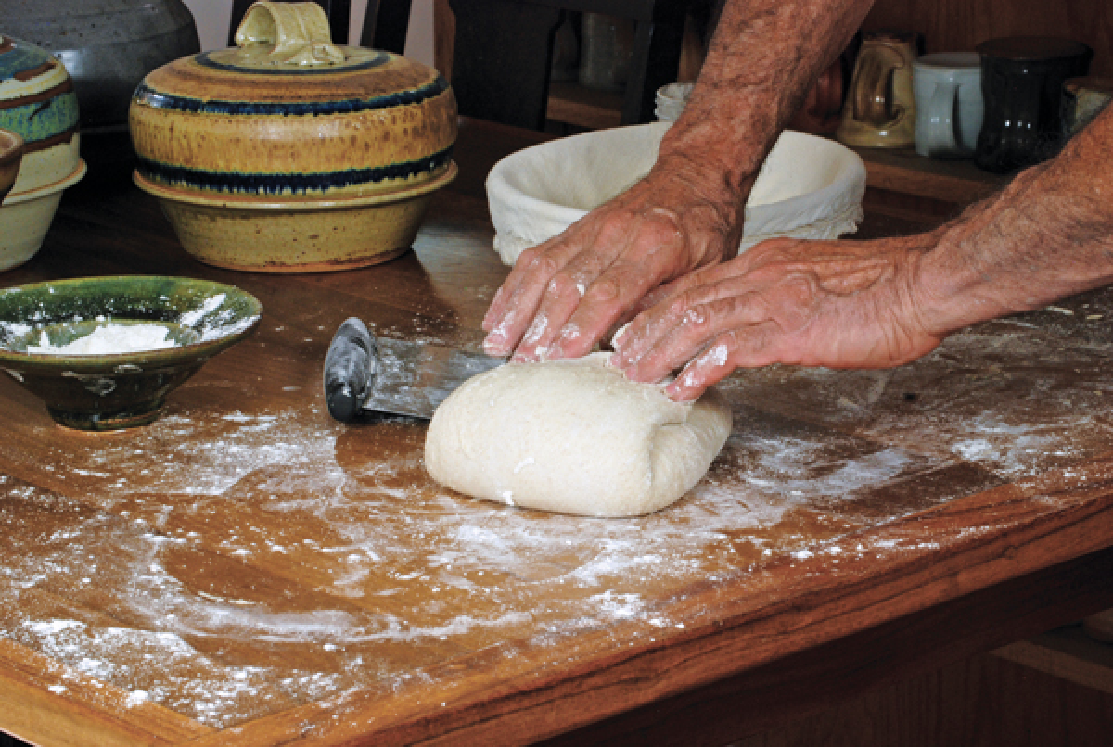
Setting the white mug seen at x=948, y=102 against the cloth liner in basket seen at x=627, y=156, the bigger one is the cloth liner in basket.
The distance from the camera to the bench scraper seen at x=394, y=373 is 108 cm.
When the white mug seen at x=948, y=102 and the cloth liner in basket seen at x=627, y=156 are compared by camera distance, the farther is the white mug.
